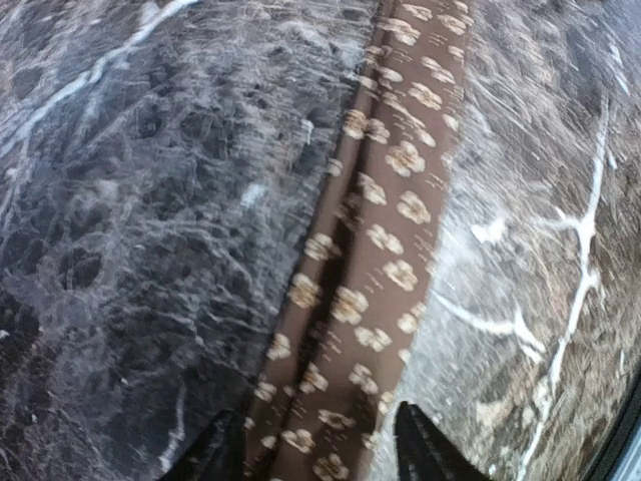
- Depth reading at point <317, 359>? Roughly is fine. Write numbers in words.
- eleven centimetres
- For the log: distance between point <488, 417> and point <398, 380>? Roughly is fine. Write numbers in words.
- five centimetres
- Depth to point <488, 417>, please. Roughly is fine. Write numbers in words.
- twelve centimetres
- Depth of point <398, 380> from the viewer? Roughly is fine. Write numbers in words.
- twelve centimetres
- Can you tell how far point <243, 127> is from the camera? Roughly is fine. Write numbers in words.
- eleven centimetres
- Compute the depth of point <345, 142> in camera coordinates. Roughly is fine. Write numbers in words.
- twelve centimetres
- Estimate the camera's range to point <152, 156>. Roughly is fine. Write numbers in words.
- eleven centimetres
